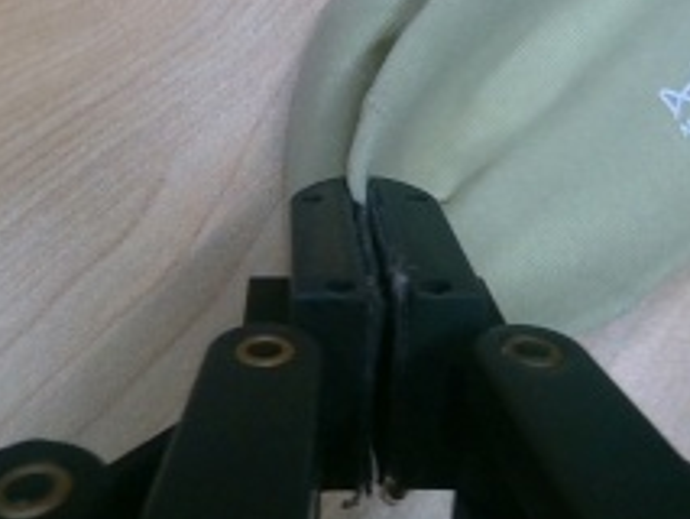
Q1. Which sits in front relative to the camera, point x=367, y=212 or point x=280, y=205? Answer in a sentence.
A1. Between point x=367, y=212 and point x=280, y=205, the one more in the foreground is point x=367, y=212.

Q2. Which sits in front relative to the camera, the sock @ x=610, y=56 or point x=539, y=374? Answer in a sentence.
A2. Between the sock @ x=610, y=56 and point x=539, y=374, the one more in the foreground is point x=539, y=374.

Q3. Which sits in front relative to the camera, point x=422, y=390 or point x=166, y=400? Answer in a sentence.
A3. Between point x=422, y=390 and point x=166, y=400, the one more in the foreground is point x=422, y=390.

Q4. Point x=179, y=205 — depth? Roughly is fine. Answer in a sentence.
A4. The depth of point x=179, y=205 is 12 centimetres.

Q5. How far does point x=455, y=34 lie from the point of view of this shot? Roughly is fine. Answer in a sentence.
A5. In this image, the depth of point x=455, y=34 is roughly 12 centimetres.

